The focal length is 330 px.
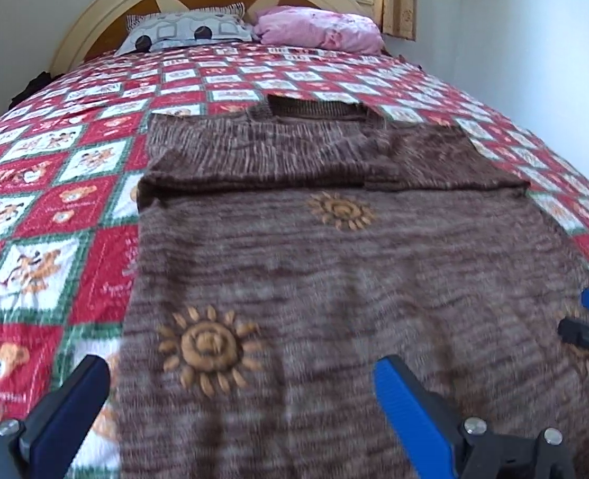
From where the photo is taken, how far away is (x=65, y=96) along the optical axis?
613 mm

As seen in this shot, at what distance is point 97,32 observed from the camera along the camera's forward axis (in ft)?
3.997

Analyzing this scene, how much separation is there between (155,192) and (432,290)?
22.1cm

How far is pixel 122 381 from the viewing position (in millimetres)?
128

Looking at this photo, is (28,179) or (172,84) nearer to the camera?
(28,179)

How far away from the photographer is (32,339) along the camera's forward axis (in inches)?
5.41

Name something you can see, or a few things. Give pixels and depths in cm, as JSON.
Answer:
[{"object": "patterned pillow", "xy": [185, 28], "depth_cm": 115.8}, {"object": "pink pillow", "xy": [317, 28], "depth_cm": 120.5}, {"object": "brown knitted sweater", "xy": [328, 275], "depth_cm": 19.9}]

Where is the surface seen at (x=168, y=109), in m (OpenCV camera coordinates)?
(-0.180, -0.198, 0.430)

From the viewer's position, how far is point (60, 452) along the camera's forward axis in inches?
2.06

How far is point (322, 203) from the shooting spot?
0.866ft

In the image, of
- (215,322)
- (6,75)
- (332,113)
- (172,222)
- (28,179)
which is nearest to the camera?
(215,322)

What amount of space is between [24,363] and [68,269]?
7.8 centimetres

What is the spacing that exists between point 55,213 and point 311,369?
0.843 feet

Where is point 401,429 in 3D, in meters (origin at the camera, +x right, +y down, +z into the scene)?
(0.036, 0.057, 0.084)

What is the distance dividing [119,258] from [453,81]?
247.9 cm

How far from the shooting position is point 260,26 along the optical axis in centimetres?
123.7

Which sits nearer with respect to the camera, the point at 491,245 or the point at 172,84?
the point at 491,245

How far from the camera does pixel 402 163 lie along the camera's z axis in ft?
1.097
